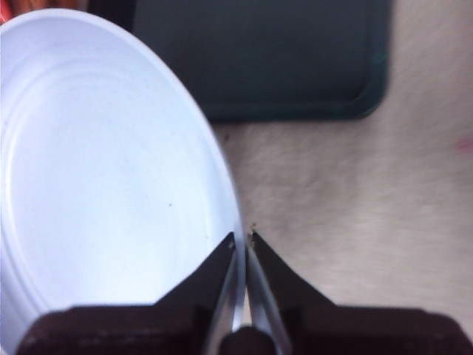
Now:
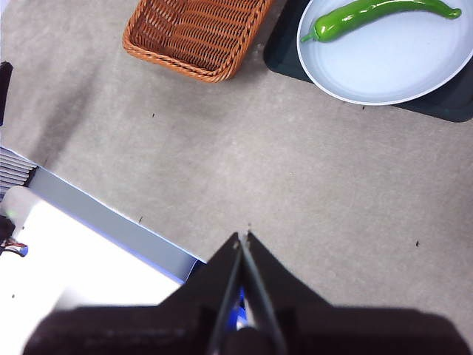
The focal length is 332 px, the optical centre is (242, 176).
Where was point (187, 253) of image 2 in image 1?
out of view
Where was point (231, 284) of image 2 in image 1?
on the gripper
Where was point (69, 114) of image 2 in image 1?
out of view
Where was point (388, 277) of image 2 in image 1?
out of view
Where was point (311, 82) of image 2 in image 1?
hidden
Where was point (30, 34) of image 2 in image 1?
out of view
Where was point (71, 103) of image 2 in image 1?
out of view
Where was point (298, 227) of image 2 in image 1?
hidden
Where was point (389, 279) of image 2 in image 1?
out of view
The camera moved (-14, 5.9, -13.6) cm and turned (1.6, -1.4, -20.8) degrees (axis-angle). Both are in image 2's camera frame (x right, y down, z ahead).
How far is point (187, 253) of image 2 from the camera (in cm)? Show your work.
Same point in image 1: out of view, so can't triangulate
Depth ~ 45.1 cm
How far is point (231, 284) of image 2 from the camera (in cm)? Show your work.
Same point in image 1: it moves with the camera, so can't triangulate
Depth ~ 9.4 cm
